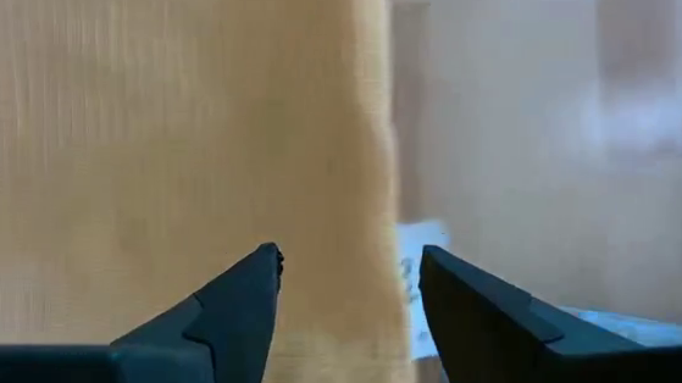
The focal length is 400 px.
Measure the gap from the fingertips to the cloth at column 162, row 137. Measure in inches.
About 3.3 in from the cloth at column 162, row 137.
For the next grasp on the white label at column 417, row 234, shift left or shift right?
Right, no doubt.
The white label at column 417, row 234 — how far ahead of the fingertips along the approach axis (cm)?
The white label at column 417, row 234 is 4.5 cm ahead.
